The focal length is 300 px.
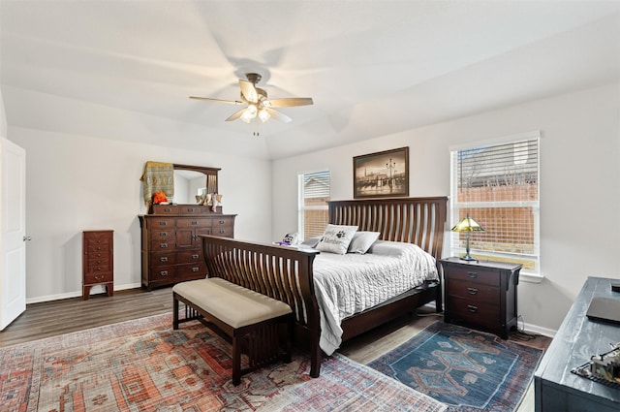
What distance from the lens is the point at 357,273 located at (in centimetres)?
283

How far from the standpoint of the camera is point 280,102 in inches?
127

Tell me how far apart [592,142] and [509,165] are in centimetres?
74

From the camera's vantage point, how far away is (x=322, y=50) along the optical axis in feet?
9.26

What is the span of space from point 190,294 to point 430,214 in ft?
10.3

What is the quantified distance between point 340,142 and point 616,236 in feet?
12.2

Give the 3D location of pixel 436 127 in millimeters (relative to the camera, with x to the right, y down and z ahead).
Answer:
(1742, -1081, 4066)

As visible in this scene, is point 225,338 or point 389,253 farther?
point 389,253

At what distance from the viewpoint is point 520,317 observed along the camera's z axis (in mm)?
3283

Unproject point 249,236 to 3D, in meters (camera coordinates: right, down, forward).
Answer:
(-1.37, 0.68, 6.69)

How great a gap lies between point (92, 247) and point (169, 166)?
5.83 feet

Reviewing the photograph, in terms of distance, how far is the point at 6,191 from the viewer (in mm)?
3434

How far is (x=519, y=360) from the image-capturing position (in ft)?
8.52

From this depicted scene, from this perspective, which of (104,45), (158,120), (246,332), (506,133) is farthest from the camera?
(158,120)

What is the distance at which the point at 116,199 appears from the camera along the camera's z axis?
500 centimetres

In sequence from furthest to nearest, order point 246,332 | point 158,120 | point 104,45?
1. point 158,120
2. point 104,45
3. point 246,332

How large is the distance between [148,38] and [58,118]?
2779 millimetres

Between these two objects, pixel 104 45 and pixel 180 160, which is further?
pixel 180 160

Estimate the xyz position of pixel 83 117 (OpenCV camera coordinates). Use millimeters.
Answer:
(-3377, -1316, 4406)

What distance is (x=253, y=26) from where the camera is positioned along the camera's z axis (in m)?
2.45

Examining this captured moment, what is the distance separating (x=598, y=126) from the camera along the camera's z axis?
2.83 metres

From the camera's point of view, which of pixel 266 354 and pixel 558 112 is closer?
pixel 266 354

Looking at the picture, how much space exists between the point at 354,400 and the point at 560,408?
4.49 feet
